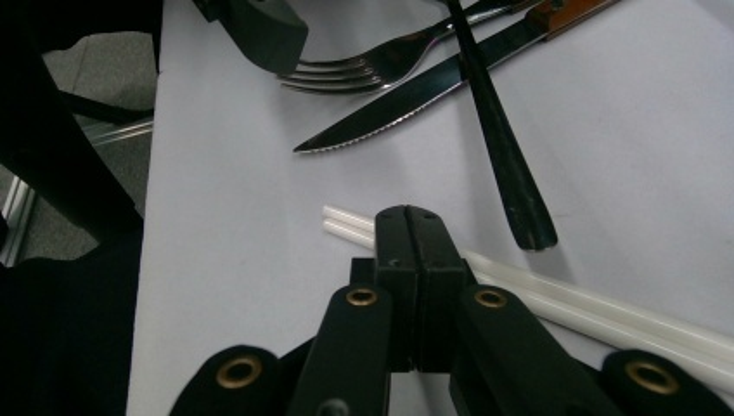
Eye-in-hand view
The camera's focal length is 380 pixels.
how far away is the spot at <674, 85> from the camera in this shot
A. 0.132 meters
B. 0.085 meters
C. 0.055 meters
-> A
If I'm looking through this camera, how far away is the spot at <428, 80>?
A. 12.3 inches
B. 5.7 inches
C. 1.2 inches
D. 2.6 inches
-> B
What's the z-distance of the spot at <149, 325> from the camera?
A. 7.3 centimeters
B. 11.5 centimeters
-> B
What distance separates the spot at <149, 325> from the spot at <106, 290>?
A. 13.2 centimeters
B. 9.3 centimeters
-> B
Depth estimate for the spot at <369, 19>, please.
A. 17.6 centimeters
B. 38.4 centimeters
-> A
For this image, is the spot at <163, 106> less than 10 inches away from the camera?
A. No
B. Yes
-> B
